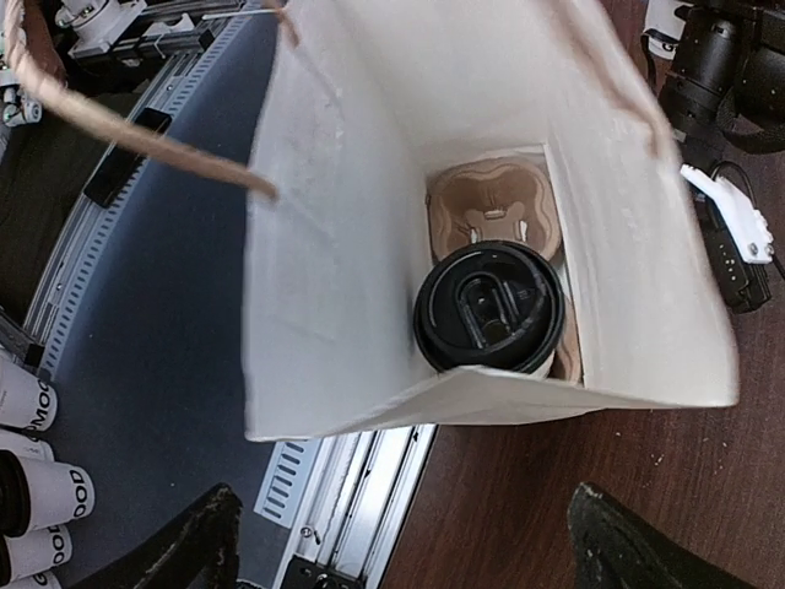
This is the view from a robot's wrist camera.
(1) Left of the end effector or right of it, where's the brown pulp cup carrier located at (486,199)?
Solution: Right.
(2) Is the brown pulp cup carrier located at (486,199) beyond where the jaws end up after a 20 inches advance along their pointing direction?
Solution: No.
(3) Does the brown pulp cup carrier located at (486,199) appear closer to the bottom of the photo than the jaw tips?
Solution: No.
